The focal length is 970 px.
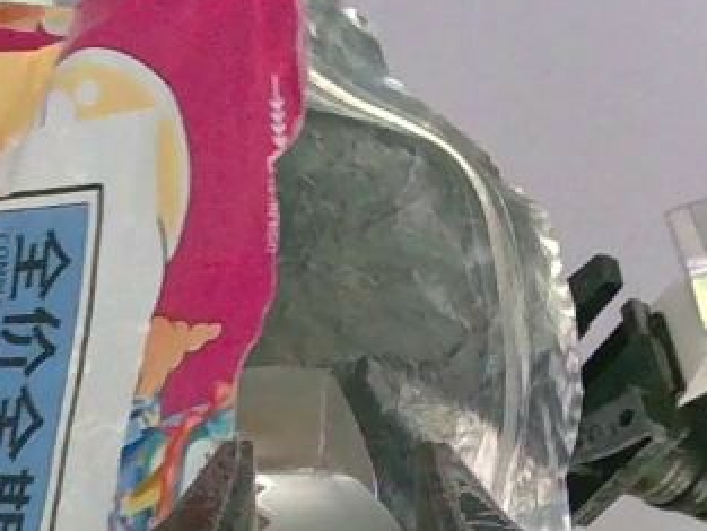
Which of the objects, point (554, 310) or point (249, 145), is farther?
point (554, 310)

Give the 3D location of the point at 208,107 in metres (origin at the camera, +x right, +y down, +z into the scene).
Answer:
(-0.027, -0.029, 0.183)

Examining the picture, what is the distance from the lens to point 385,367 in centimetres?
30.6

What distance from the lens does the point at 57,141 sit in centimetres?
20.3

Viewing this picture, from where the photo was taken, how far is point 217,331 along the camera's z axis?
17.1cm

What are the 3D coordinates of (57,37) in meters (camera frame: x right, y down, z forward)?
(-0.074, -0.057, 0.248)

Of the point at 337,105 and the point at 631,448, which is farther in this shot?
the point at 631,448

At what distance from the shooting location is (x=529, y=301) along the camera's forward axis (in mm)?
279

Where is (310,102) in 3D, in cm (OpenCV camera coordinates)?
(-0.8, -3.1, 18.8)

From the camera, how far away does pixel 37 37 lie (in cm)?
24.6

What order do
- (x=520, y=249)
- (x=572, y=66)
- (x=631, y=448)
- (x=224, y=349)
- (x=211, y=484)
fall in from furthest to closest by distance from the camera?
(x=572, y=66)
(x=631, y=448)
(x=520, y=249)
(x=224, y=349)
(x=211, y=484)

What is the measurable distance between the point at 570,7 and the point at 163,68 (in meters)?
0.559

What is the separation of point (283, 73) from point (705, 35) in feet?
1.915

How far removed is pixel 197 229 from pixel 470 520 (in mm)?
93

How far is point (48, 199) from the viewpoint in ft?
0.660

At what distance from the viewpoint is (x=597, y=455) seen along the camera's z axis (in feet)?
1.301

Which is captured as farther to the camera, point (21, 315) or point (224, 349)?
point (21, 315)

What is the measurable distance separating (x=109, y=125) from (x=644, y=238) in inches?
23.95

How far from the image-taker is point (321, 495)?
0.408ft

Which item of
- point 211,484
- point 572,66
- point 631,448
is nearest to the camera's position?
point 211,484

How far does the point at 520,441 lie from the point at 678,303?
141 mm

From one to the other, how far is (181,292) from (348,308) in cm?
12.9

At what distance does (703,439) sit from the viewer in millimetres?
420
